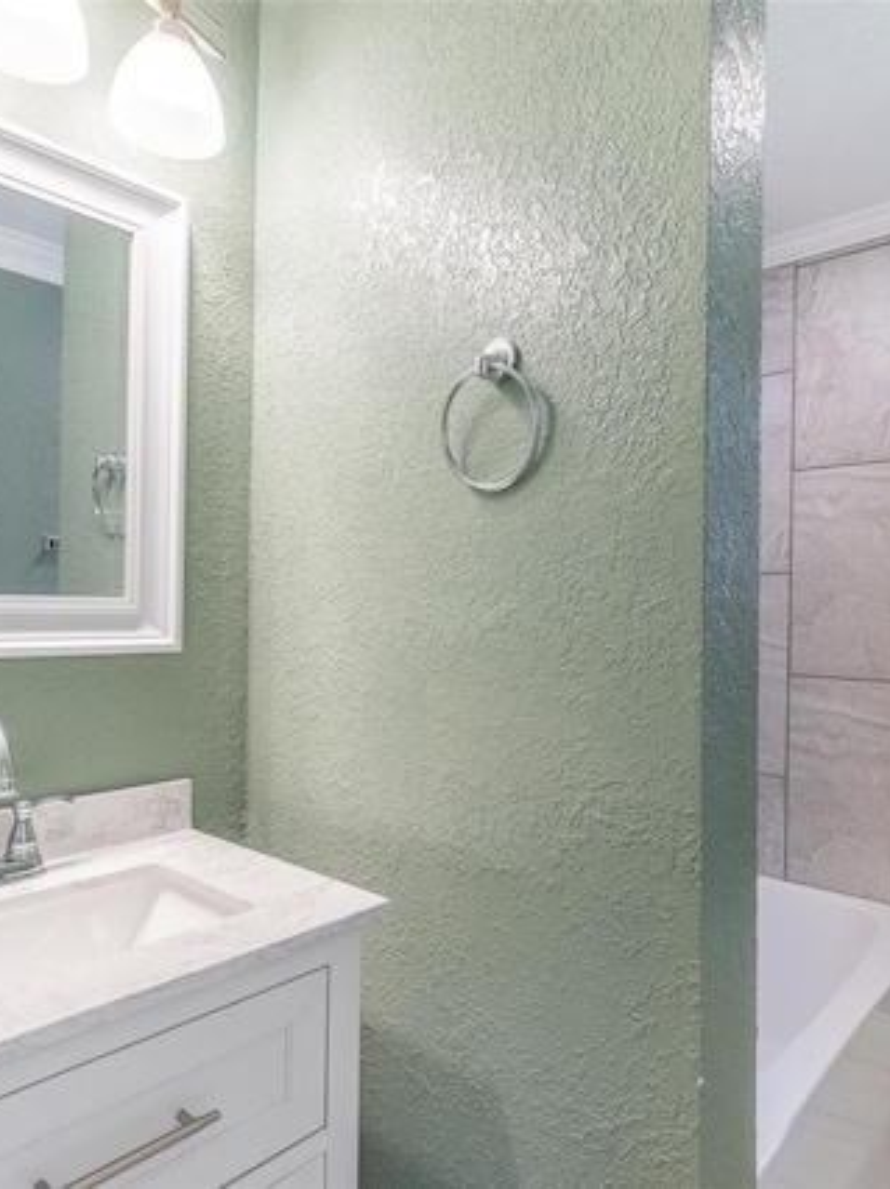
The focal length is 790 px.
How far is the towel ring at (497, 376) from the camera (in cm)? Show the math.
Edges: (495, 338), (495, 496)
Actual span ≈ 21.3 cm
Apparent span = 496 - 338 = 158 px
Depth = focal length × actual span / apparent span = 790 × 21.3 / 158 = 106.5 cm
